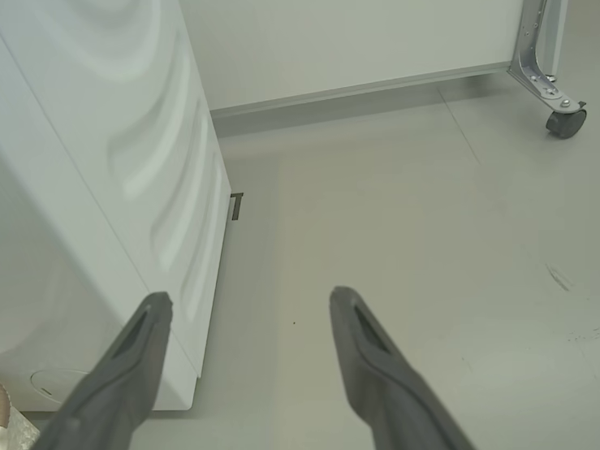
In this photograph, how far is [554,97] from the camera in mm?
729

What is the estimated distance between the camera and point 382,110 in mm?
890

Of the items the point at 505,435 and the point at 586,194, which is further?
the point at 586,194

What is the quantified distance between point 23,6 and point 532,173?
28.21 inches

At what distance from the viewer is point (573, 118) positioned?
0.716 meters

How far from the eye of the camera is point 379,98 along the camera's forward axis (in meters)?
0.928

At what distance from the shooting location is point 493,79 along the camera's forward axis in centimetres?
91.5

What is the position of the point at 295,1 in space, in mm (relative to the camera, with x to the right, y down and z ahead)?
(-9, -373, 681)

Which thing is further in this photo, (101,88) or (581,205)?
(581,205)

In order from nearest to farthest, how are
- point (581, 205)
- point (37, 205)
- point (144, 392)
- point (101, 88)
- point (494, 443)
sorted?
point (144, 392), point (37, 205), point (101, 88), point (494, 443), point (581, 205)

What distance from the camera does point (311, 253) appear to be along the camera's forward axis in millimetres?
625

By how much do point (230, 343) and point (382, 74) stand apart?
0.580 meters

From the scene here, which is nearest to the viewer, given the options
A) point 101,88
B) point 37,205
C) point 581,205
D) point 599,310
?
point 37,205

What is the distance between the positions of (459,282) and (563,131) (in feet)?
1.237

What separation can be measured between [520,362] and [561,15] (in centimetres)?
63.5

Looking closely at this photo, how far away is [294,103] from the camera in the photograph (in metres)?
0.810

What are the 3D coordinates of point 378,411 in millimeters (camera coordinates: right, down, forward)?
(16, 37, 79)

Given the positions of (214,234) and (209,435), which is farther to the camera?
(214,234)

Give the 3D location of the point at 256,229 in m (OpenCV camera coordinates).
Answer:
(-0.074, 0.008, 0.681)

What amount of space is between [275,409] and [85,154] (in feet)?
1.122

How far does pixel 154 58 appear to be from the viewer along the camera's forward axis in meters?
0.425

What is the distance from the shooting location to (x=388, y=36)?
74.6 cm

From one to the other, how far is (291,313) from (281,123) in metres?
0.517
